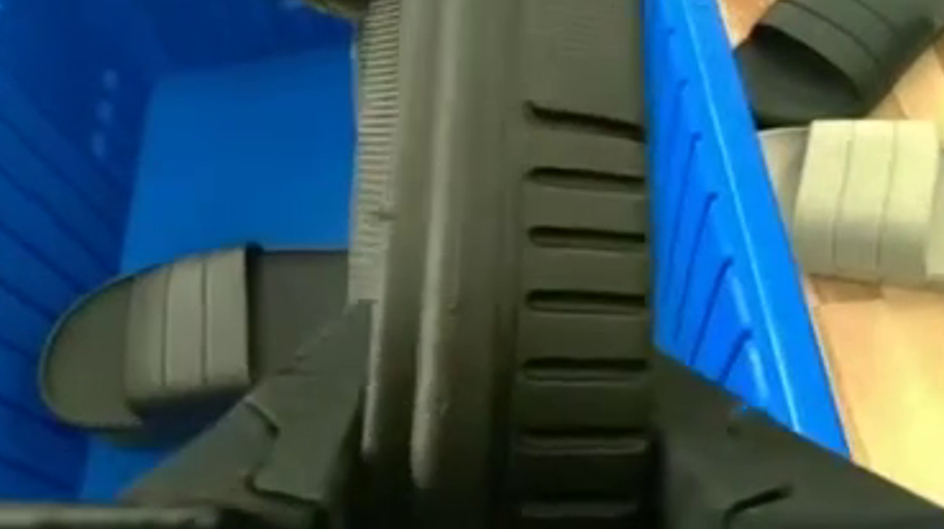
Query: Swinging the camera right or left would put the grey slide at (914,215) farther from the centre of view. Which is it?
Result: left
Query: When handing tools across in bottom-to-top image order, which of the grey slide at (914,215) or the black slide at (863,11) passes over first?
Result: the grey slide
